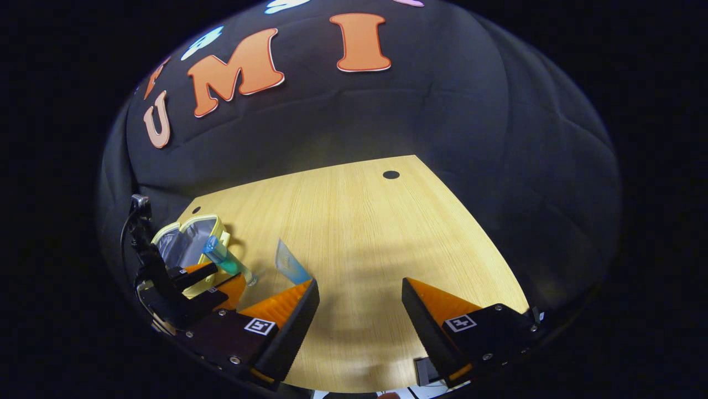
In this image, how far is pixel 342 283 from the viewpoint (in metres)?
0.282

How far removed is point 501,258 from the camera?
9.89 inches

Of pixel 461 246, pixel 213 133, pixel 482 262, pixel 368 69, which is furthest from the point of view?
pixel 213 133

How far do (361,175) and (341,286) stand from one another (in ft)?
1.299

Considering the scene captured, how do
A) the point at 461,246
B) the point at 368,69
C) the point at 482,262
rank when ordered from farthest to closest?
1. the point at 368,69
2. the point at 461,246
3. the point at 482,262

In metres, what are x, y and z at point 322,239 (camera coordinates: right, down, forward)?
(-0.068, 0.085, 0.371)

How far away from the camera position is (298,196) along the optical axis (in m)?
0.522

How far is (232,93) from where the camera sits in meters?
0.350

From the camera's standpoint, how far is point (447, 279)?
253mm

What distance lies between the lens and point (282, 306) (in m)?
0.097

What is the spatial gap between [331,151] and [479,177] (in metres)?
0.554

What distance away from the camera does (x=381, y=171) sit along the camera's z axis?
567 mm

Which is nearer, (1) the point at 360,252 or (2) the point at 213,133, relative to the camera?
(1) the point at 360,252

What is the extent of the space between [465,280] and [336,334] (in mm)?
238

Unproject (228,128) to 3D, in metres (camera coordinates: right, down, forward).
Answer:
(-0.437, -0.298, 0.450)

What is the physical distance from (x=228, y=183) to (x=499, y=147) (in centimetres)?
105.5

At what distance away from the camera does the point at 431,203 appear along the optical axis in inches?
16.40

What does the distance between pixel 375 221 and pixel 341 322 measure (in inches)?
9.76

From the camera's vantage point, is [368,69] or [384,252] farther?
[368,69]

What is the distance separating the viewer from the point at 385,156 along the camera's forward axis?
63.5 centimetres

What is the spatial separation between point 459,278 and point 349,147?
21.42 inches

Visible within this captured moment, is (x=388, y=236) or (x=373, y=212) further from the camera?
(x=373, y=212)

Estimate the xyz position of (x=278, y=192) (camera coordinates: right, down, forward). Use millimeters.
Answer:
(-258, -48, 564)
